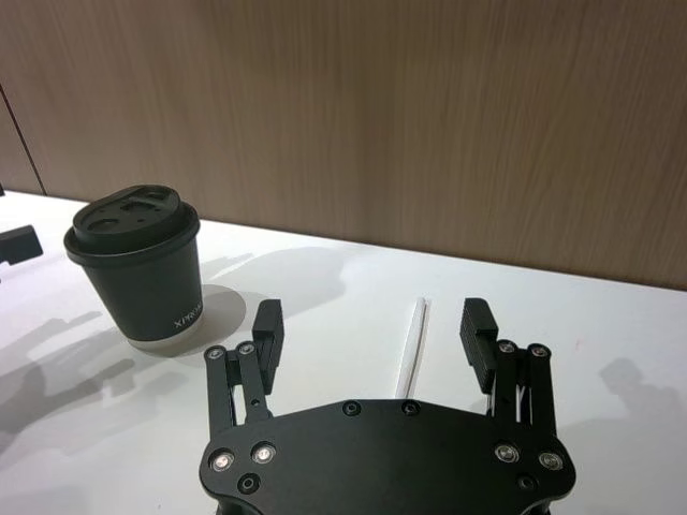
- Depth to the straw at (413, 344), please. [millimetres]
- Looks like 328 mm.
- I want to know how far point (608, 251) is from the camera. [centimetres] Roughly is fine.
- Around 37 cm.
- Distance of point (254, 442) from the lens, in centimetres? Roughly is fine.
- Roughly 11 cm from the viewpoint.
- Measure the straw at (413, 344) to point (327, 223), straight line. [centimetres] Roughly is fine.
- Around 18 cm, point to point.
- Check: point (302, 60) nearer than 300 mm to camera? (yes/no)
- No.
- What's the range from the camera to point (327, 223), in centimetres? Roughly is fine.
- I'd say 46 cm.
